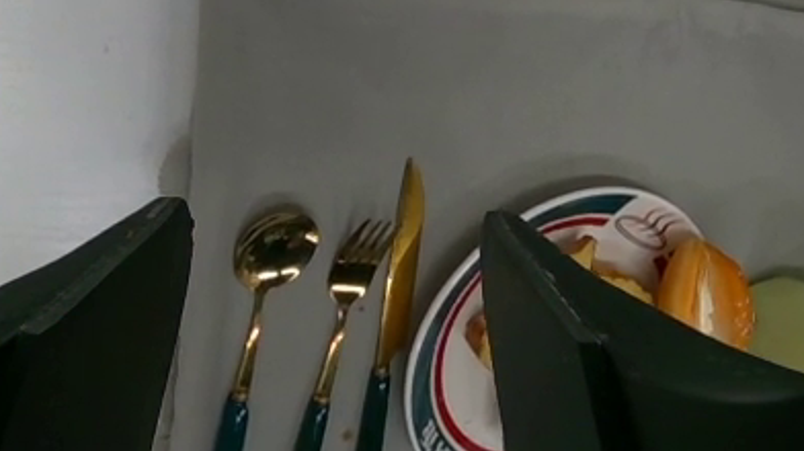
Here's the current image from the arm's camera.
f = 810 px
How far must the fingertips go to be at the knife seen at (x=411, y=210)? Report lengths in metres. Leave out the unit.
0.254
How far do the fingertips need to slide left or right to match up with the fork seen at (x=359, y=255)? Report lengths in metres. Leave out the unit. Positive means right.
0.003
Approach-axis distance from fingertips to the spoon seen at (x=273, y=251), please. Report lengths in metres. Leave out the unit.
0.109
How much reach is still needed along the approach axis to get level with the fork seen at (x=359, y=255)? Report lengths in metres. Leave out the unit.
0.121
Could you tell me how far to the left or right the spoon seen at (x=273, y=251) is from the fingers? Report lengths in metres. Leave out the unit. Count right as positive.
-0.036
